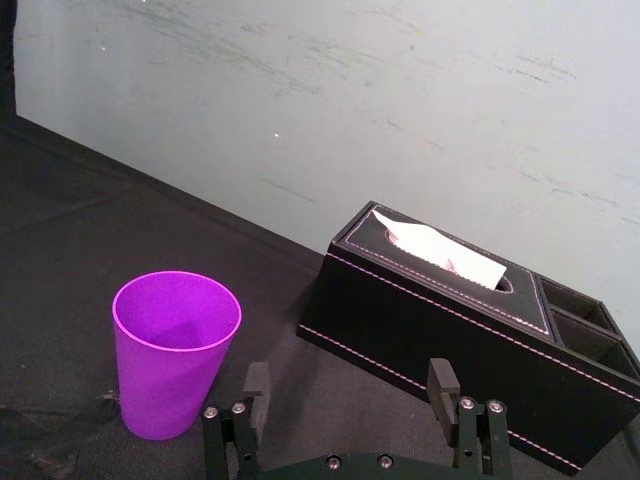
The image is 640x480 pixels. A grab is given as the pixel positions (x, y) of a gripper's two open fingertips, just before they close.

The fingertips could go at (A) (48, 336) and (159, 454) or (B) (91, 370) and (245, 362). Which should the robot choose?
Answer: B

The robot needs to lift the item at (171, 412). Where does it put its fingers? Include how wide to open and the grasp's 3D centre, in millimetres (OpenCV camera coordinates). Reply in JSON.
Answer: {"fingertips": [[87, 341], [249, 355]], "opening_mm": 85, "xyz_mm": [-83, 56, 216]}

